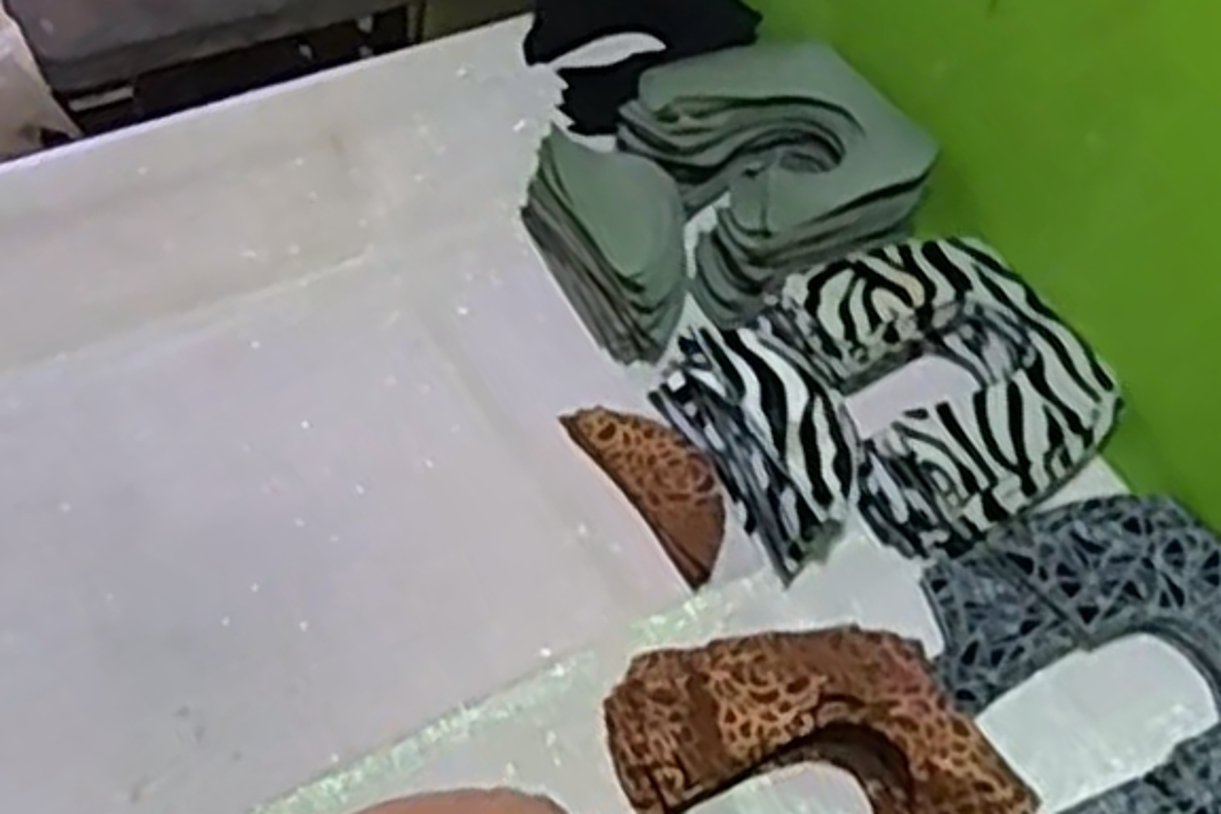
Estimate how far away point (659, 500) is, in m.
0.73
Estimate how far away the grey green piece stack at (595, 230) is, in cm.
80.0
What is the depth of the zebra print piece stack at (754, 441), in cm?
72.5
